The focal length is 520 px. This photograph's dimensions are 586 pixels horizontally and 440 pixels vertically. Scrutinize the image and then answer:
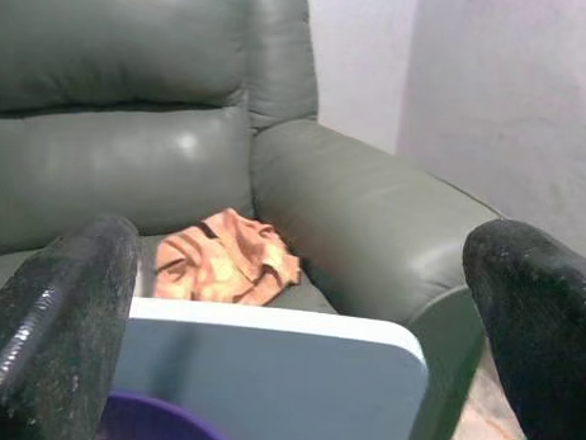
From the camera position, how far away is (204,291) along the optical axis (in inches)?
31.32

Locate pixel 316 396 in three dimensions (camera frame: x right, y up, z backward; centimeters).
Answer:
(1.8, -14.7, -43.6)

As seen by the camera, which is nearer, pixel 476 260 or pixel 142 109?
pixel 476 260

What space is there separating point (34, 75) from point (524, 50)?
0.918 metres

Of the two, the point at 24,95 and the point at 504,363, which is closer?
the point at 504,363

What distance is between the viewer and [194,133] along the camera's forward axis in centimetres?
96.8

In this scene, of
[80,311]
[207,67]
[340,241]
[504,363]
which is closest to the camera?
[80,311]

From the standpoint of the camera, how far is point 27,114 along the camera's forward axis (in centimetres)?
90.7

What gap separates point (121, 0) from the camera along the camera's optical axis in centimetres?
87.8

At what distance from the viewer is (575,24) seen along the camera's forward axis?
918mm

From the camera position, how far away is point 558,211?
3.238 ft

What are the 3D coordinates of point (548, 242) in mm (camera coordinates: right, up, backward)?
(41, -4, -87)

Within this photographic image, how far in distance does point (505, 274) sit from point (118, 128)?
93.7 centimetres

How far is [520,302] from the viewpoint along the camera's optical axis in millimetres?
83

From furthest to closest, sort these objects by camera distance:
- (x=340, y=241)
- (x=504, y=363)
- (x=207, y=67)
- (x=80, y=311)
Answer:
(x=207, y=67)
(x=340, y=241)
(x=504, y=363)
(x=80, y=311)

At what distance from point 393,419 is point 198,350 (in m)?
0.175

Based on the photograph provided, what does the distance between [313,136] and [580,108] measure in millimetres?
465

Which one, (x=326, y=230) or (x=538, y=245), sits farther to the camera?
(x=326, y=230)

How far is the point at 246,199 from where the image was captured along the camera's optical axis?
1006 mm

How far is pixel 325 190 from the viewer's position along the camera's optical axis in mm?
861

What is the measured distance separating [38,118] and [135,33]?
0.237 meters

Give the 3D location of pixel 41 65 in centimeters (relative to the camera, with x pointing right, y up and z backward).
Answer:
(-44.4, 27.2, -86.9)

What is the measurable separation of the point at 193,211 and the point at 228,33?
13.69 inches
